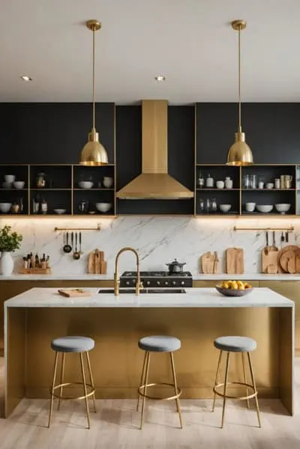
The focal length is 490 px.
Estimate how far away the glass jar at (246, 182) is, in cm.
588.7
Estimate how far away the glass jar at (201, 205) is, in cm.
597.3
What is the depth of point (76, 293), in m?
3.966
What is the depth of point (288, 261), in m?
6.020
